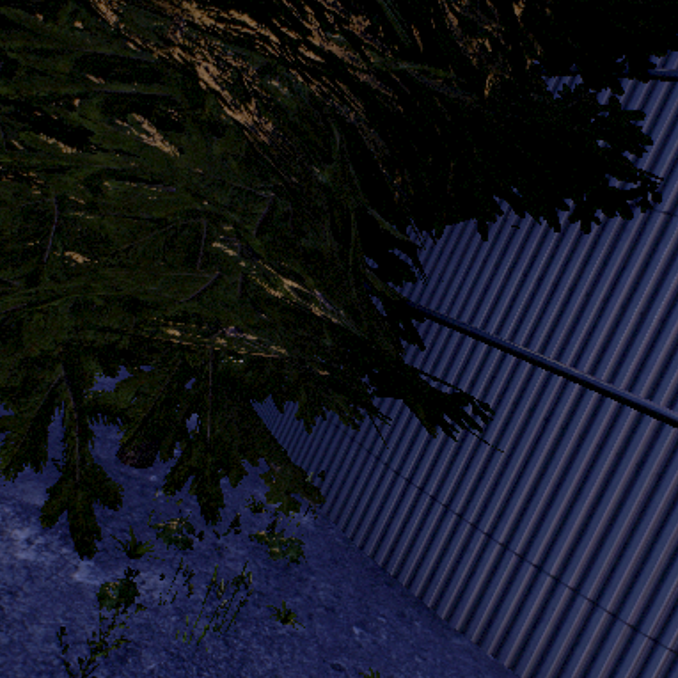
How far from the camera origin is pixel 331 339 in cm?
494

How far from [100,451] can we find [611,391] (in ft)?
16.9

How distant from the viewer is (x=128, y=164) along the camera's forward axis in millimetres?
3553

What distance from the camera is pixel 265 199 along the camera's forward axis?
4453mm

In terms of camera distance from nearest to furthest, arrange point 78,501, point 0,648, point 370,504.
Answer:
point 0,648 < point 78,501 < point 370,504

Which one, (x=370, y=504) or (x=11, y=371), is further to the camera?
(x=370, y=504)

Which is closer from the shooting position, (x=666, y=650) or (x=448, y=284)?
(x=666, y=650)

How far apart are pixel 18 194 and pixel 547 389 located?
464cm

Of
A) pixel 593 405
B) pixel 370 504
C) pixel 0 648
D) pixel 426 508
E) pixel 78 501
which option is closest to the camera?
pixel 0 648

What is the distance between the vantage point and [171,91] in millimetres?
4335

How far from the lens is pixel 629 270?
521 cm

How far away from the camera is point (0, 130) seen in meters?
5.57

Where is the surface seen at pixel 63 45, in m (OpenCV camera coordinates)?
(-1.77, -1.91, 4.13)

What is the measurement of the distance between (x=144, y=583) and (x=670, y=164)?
19.1 ft

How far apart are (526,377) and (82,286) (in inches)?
159

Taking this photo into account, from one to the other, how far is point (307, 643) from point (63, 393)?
261 cm

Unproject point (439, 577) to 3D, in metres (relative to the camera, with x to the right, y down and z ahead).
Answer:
(1.07, 2.49, 5.66)

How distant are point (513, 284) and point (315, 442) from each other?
3.37 metres

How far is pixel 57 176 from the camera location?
4.80 metres

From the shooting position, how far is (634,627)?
4540 mm

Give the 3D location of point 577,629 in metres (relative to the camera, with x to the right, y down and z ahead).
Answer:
(2.19, 2.65, 4.79)

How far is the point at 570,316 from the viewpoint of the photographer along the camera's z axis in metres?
5.47
